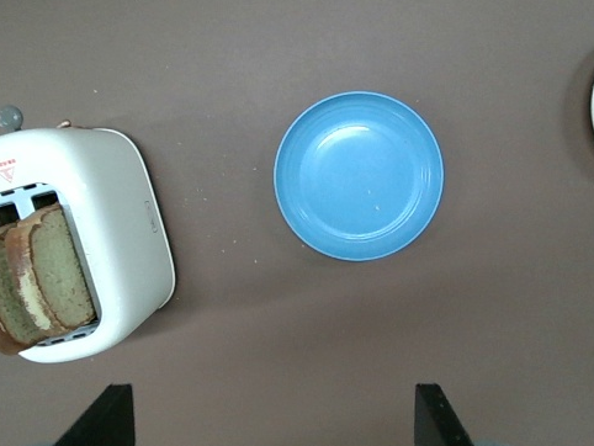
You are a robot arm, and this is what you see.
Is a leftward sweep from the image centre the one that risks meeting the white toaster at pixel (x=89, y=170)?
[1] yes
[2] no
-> 1
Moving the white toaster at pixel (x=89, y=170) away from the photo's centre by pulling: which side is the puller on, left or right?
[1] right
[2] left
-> 2
